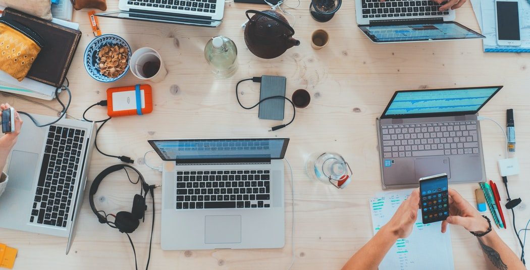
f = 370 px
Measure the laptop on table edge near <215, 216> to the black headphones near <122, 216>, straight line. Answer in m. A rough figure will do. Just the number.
0.25
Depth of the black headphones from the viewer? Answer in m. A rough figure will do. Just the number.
1.02
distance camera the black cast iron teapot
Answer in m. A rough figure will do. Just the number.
0.99
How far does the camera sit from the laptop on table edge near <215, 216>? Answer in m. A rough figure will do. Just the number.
1.07
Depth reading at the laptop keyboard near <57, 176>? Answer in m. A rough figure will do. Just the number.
1.03
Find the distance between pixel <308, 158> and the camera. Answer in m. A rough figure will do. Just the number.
1.11
